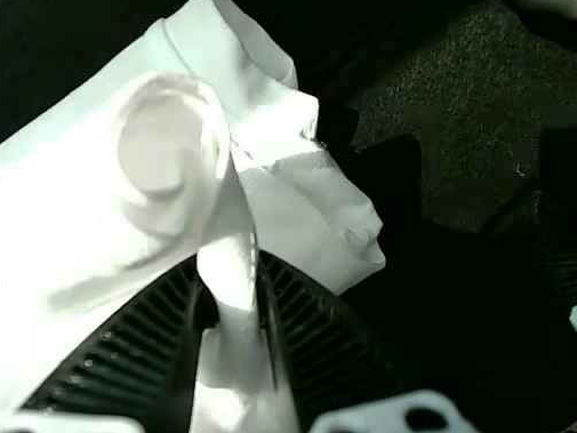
What's the depth to the point at [558, 202]? Spell it out. -> twenty centimetres
What's the depth to the point at [134, 314]? Spell it out. -> ten centimetres
Where along the depth axis is the point at [381, 274], counting from the camera? Spell it out. -> twenty-one centimetres
Depth reading at the point at [114, 18]? Spell it out. -> eighteen centimetres
The point at [478, 45] and the point at [264, 287]: which one is nearer to the camera? -> the point at [264, 287]
Tell me how far into the scene the point at [490, 65] sits, measured from the camera. Spell it out. -> nineteen centimetres
I'd like to know the distance between the point at [558, 202] and the point at [490, 65]. Spell it out. -> six centimetres
